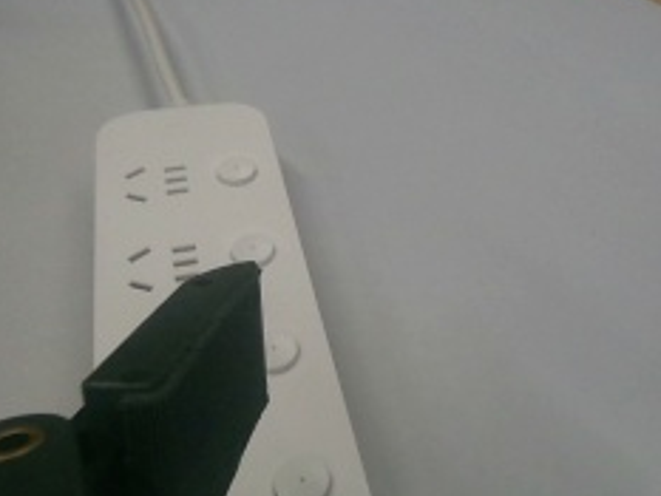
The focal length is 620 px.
[request] Determine whether the power strip located at (293, 418) is positioned at a distance of less than 7.4 centimetres from the camera.
[reply] no
[request] What's the camera's distance to pixel (24, 398)? Reply in plain English.
[reply] I'd estimate 21.4 centimetres.
[request] Tell me whether pixel (656, 162) is closer to the camera than pixel (585, 420).
[reply] no
[request] which of pixel (492, 420) and pixel (426, 77) does the camera see from farther away
Reply in plain English.
[reply] That would be pixel (426, 77).
[request] Tell me how far into the scene pixel (548, 106) sits, measured from the camera. Reply in plain English.
[reply] Approximately 33.7 centimetres.
[request] how far away is pixel (333, 126) from the camera in this shot
Reply in plain English.
[reply] The depth is 31.8 centimetres.
